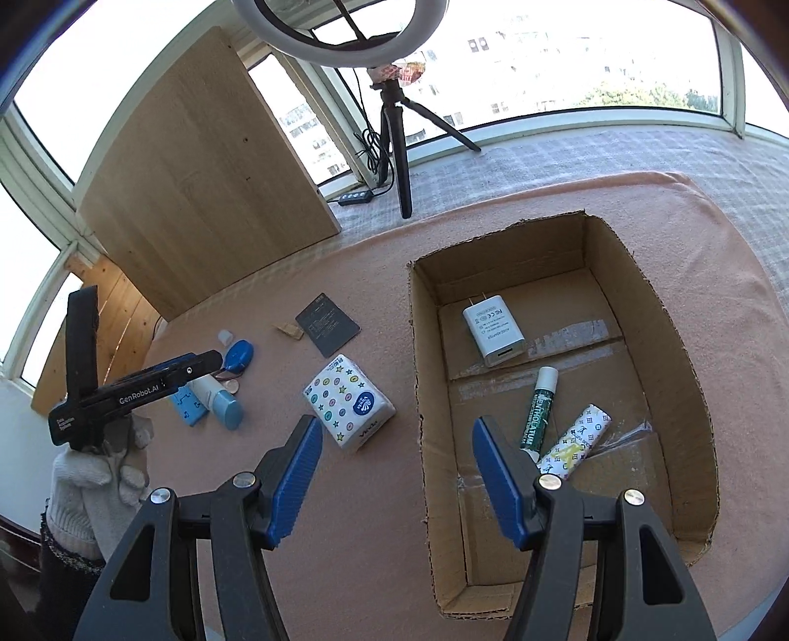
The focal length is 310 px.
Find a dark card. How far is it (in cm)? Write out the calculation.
Position in the image: (330, 328)
Edge pixels: (311, 339), (341, 311)
Apparent span = √((341 - 311)² + (339 - 311)²) = 41 px
Actual span ≈ 4.9 cm
Depth = focal length × actual span / apparent span = 310 × 4.9 / 41 = 37.0 cm
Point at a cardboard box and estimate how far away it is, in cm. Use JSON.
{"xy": [590, 317], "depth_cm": 21.6}
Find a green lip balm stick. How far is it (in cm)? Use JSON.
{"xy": [546, 377], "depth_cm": 20.0}
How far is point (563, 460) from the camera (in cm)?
16.6
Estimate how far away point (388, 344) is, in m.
0.297
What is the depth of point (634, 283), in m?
0.165
